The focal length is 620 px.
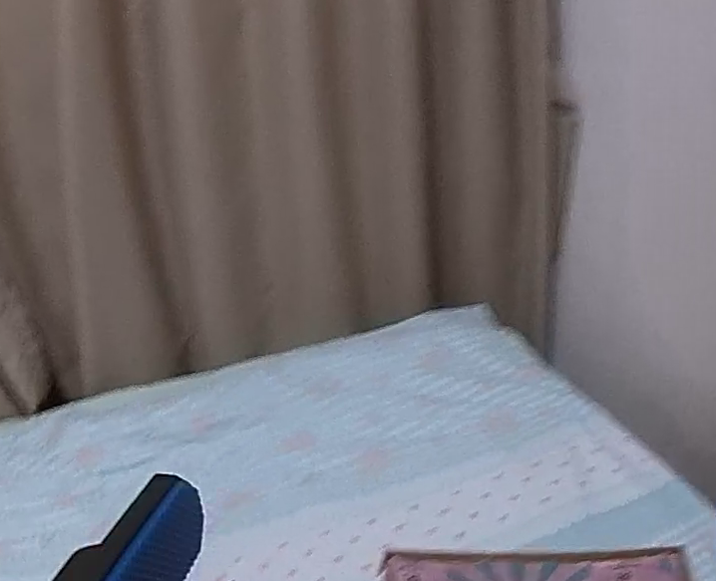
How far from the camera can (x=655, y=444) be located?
925 millimetres

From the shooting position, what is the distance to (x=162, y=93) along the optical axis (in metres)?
0.903

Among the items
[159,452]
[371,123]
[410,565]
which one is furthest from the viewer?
[371,123]

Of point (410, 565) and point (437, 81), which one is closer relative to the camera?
point (410, 565)

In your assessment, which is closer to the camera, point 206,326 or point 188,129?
point 188,129

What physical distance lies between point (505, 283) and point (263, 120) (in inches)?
22.79

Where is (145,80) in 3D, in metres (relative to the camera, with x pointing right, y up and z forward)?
(-0.348, 0.331, 0.899)

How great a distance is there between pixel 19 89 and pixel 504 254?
3.105 ft

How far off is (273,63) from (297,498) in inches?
25.39

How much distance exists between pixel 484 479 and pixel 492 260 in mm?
537

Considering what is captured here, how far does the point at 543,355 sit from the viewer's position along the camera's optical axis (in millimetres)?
1212

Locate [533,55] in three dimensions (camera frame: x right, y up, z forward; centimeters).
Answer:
(29.4, 41.3, 98.1)

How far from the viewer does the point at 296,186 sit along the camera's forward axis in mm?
1013

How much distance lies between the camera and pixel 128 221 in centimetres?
95.4

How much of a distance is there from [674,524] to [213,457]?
0.629 m

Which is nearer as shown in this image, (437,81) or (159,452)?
(159,452)

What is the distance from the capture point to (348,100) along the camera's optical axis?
0.993 m

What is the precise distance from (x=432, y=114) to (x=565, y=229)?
326 millimetres

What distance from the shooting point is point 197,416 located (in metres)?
0.919

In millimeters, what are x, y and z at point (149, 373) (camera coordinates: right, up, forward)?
(-389, -149, 1080)

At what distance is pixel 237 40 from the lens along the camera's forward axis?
3.004 ft

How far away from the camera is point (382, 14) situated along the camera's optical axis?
0.924 m

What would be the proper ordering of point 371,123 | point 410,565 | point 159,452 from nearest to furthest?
1. point 410,565
2. point 159,452
3. point 371,123
